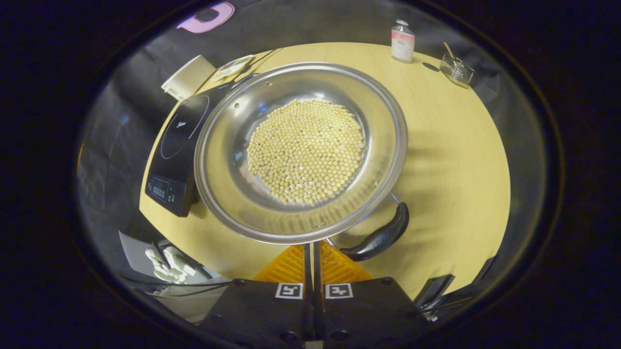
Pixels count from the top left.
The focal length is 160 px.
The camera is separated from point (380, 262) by 7.0 inches.
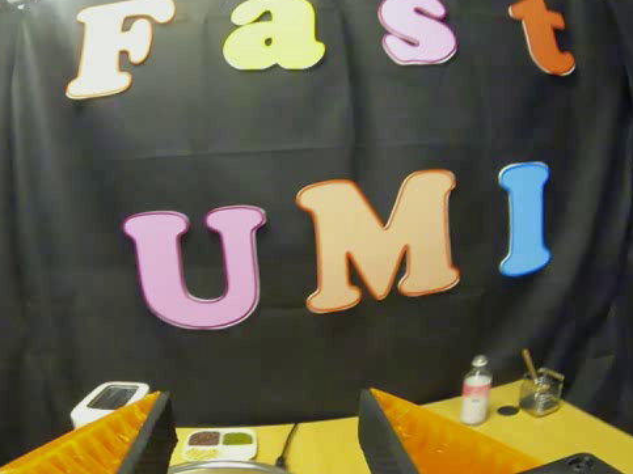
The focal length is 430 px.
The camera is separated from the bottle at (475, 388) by 31.3 inches.
